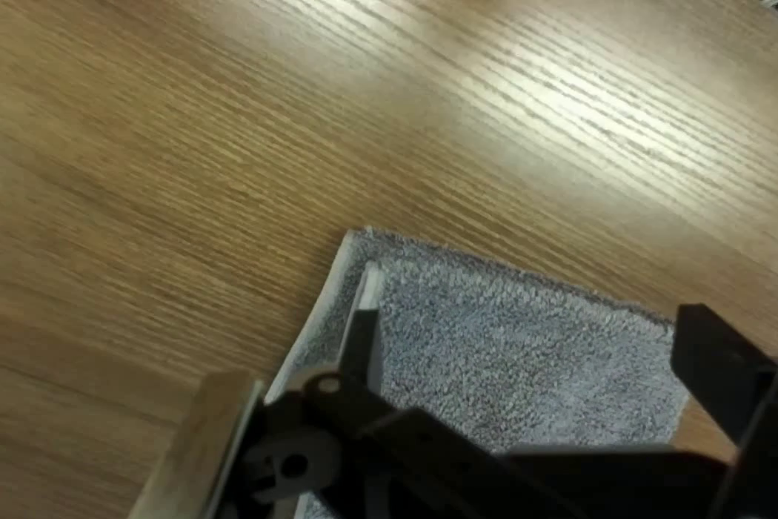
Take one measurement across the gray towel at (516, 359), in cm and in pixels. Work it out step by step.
Actual size ≈ 20.7 cm
Endpoints: (311, 313), (686, 398)
Apparent size = sqrt((686 - 311)^2 + (398 - 313)^2) = 385 px
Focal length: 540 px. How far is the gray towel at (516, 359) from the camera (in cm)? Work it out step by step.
Distance from the camera = focal length * actual size / apparent size = 540 * 20.7 / 385 = 29.0 cm
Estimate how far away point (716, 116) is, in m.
0.280
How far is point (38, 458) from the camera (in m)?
0.271
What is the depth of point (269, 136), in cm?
25.8
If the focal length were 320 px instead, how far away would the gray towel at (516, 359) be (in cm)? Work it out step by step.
Distance from the camera = focal length * actual size / apparent size = 320 * 20.7 / 385 = 17.2 cm
